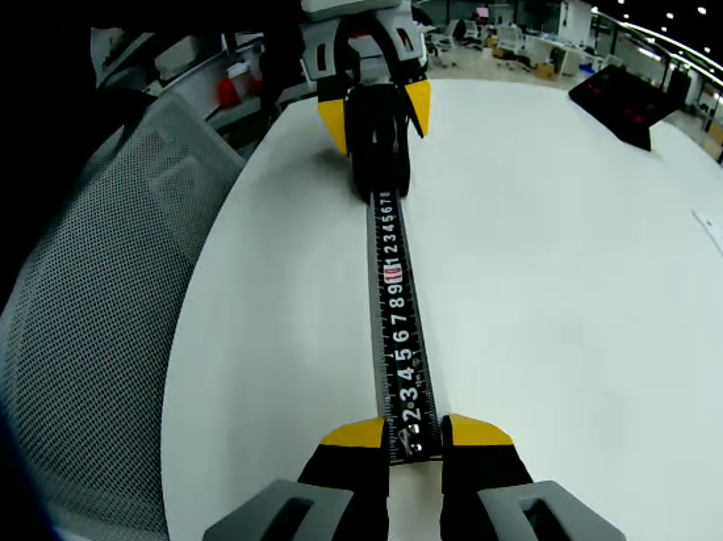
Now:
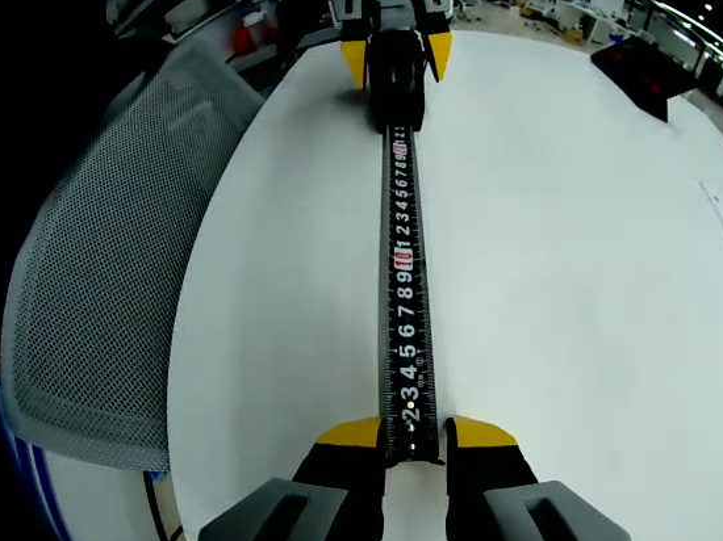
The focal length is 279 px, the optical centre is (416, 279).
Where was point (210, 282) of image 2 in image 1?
[197, 358]
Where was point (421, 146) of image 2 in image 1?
[406, 208]
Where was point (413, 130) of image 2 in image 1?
[399, 195]
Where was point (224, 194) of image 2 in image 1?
[207, 263]
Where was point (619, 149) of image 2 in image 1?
[607, 186]
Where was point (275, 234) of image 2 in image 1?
[260, 309]
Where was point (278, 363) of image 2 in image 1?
[272, 446]
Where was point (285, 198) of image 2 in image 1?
[269, 270]
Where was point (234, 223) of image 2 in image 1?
[218, 295]
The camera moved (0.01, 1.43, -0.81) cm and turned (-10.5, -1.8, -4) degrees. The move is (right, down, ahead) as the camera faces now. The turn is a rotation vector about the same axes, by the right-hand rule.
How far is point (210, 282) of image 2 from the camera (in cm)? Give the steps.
Same point in image 1: (197, 358)
Lens distortion: too large to triangulate
Estimated depth ≈ 16.3 cm
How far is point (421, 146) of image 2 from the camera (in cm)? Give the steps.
Same point in image 1: (406, 208)
Lens distortion: too large to triangulate
Estimated depth ≈ 20.6 cm
